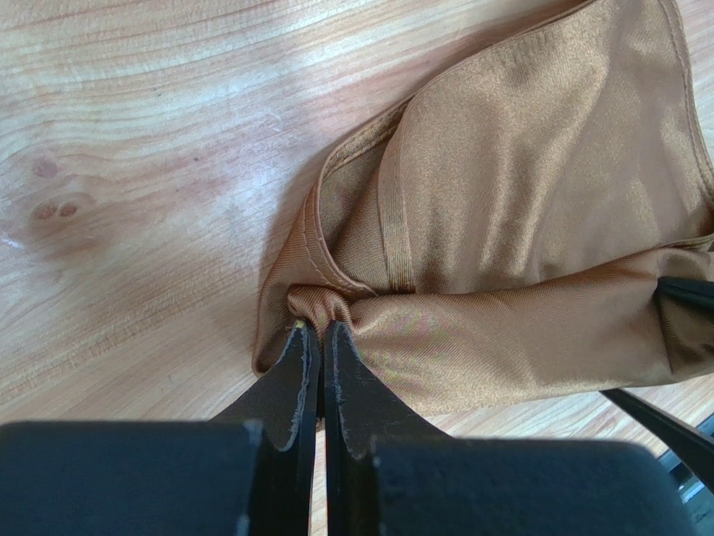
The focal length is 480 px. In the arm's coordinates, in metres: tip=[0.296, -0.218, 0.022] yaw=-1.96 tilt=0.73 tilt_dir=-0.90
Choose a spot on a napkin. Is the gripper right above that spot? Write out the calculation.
Napkin: pixel (535, 190)
Going straight down, the gripper lands at: (304, 318)
Offset right in the image ≈ 0.095 m
Offset up in the image ≈ 0.041 m
Image right, in the arm's axes = (cos(yaw), sin(yaw)) = (cos(-1.96), sin(-1.96)) = (-0.379, -0.925)
Image up, in the arm's axes = (-sin(yaw), cos(yaw)) = (0.925, -0.379)
Move = offset right · image right + offset up · image up = 0.095 · (-0.379, -0.925) + 0.041 · (0.925, -0.379) = (0.002, -0.103) m
Goal = tip + move = (0.296, -0.218) + (0.002, -0.103) = (0.298, -0.321) m
Distance to move = √(0.002² + (-0.103)²) = 0.103 m
Lined up (within 0.02 m)? 0.103 ≥ 0.02, so no
